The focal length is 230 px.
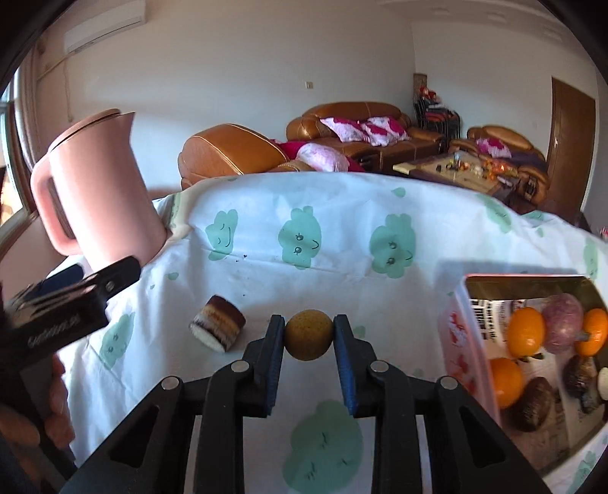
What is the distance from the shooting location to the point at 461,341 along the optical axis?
0.381ft

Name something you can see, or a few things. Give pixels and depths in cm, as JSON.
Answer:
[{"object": "box", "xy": [456, 334], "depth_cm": 12.4}, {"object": "small brown fruit", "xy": [309, 334], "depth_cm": 10.7}]

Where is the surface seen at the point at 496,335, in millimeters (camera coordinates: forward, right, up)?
(136, 155, -60)

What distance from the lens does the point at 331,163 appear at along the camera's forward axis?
1.16m

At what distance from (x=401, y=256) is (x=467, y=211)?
8.2 centimetres

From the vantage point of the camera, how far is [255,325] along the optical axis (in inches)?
7.06

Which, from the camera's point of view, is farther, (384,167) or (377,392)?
(384,167)

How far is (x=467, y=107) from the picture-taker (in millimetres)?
2554

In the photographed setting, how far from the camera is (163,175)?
5.800 ft

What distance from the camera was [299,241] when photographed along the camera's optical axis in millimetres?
237

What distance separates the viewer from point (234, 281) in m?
0.22

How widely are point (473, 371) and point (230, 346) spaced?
0.543 feet

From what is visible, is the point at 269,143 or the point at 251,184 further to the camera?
the point at 269,143

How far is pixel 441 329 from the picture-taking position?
149mm

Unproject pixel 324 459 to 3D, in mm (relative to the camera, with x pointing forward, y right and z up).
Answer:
(96, 10, -112)

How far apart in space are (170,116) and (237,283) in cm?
216.8

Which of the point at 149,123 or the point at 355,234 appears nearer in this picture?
the point at 355,234

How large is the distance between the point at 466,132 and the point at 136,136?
458.5 centimetres
